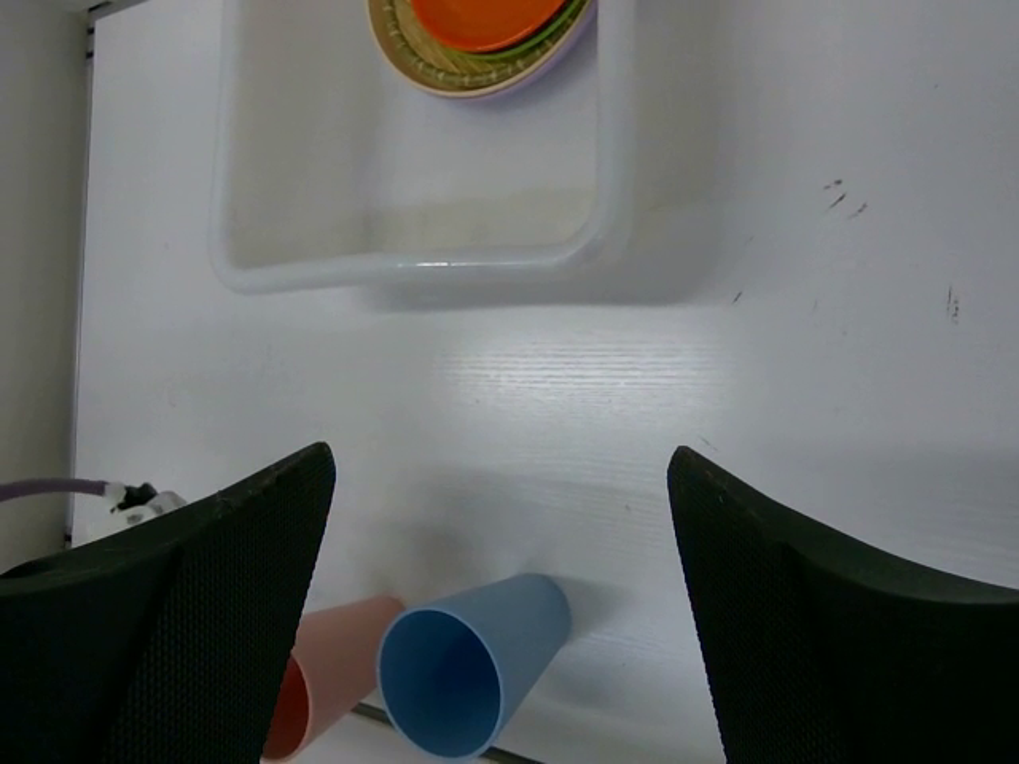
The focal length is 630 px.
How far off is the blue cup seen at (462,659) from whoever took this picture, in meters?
The camera is 0.423 meters from the blue cup seen at (462,659).
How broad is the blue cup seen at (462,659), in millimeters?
I'd say 82 millimeters.
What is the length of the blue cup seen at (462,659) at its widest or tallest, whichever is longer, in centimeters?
I make the blue cup seen at (462,659) about 12.3 centimeters.
